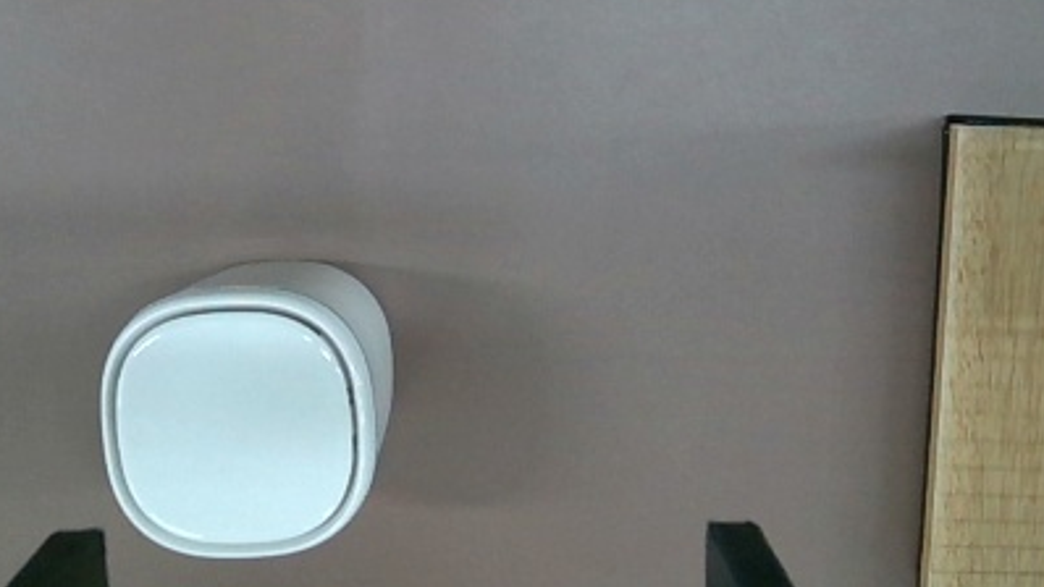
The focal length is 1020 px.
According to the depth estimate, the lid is 48.3 cm from the camera.
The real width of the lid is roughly 12.0 cm.
